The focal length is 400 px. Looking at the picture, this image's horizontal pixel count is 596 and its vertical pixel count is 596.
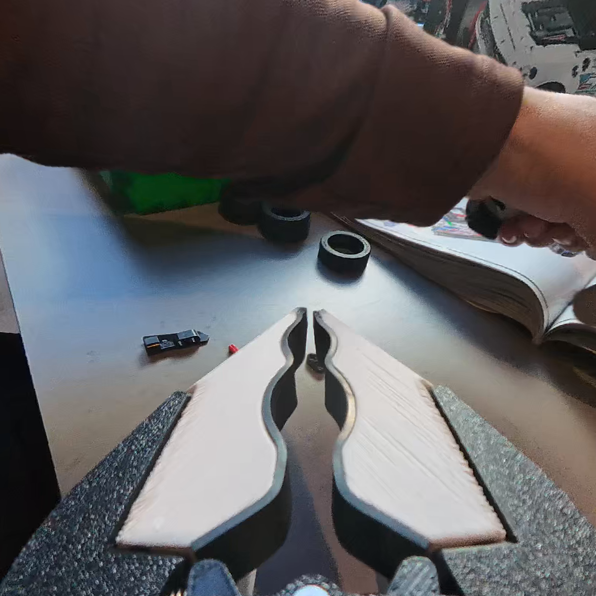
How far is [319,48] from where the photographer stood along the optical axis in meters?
0.190

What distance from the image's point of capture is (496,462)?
0.238 feet

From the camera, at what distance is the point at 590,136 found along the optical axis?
19.8 centimetres

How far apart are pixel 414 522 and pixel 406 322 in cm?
24.1

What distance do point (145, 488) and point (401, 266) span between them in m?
0.311

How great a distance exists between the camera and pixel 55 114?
7.57 inches

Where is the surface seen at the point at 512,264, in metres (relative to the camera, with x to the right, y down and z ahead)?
(0.161, -0.023, 0.299)

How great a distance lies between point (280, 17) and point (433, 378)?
20.4cm

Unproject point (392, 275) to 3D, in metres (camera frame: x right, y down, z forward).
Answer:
(0.080, -0.017, 0.339)

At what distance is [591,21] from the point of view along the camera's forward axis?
0.513 meters

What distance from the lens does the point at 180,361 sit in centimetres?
24.3

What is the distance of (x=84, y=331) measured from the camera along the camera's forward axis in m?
0.253

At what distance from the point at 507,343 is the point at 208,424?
26.8 centimetres

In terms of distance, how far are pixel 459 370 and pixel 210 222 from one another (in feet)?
0.798

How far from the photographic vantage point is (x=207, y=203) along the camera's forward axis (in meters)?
0.394

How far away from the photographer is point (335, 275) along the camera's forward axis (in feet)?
1.082

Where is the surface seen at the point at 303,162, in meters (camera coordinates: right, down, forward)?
(0.004, -0.068, 0.216)

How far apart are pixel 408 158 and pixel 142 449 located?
0.186m
